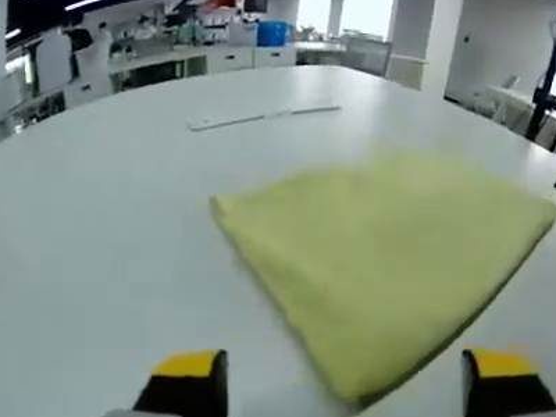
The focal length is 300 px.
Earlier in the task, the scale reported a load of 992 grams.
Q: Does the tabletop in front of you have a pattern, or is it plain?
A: Plain, with no pattern
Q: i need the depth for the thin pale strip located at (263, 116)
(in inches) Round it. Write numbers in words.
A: twenty inches
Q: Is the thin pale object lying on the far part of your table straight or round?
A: Straight
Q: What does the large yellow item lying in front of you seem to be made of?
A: Soft fabric
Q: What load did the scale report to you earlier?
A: The scale reported a load of 992 grams.
